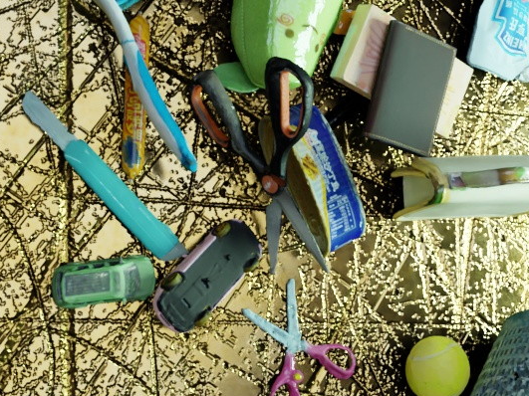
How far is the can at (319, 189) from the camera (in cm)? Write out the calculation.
Edges: (266, 116), (334, 251)
Physical size: about 14.8 cm
Size in the image = sqrt((334 - 266)^2 + (251 - 116)^2) = 151 px
Focal length: about 910 px
Distance = focal length * physical size / size in the image = 910 * 14.8 / 151 = 89.2 cm
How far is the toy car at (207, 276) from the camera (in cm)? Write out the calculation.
Edges: (251, 230), (160, 321)
Physical size: about 12.1 cm
Size in the image = sqrt((251 - 160)^2 + (321 - 230)^2) = 129 px
Distance = focal length * physical size / size in the image = 910 * 12.1 / 129 = 85.4 cm
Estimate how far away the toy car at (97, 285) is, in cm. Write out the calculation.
Edges: (52, 287), (155, 276)
Physical size: about 9.4 cm
Size in the image = sqrt((155 - 52)^2 + (287 - 276)^2) = 104 px
Distance = focal length * physical size / size in the image = 910 * 9.4 / 104 = 82.2 cm
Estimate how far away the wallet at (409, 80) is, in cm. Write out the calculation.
Edges: (424, 33), (393, 146)
Physical size: about 12.0 cm
Size in the image = sqrt((424 - 393)^2 + (146 - 33)^2) = 117 px
Distance = focal length * physical size / size in the image = 910 * 12.0 / 117 = 93.3 cm
